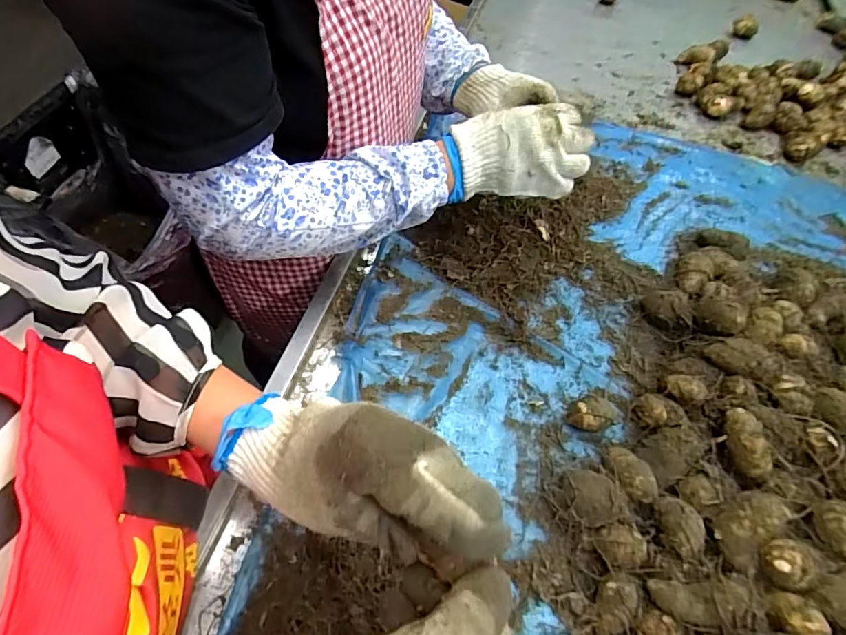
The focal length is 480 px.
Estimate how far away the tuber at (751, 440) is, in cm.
42.6
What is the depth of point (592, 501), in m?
0.41
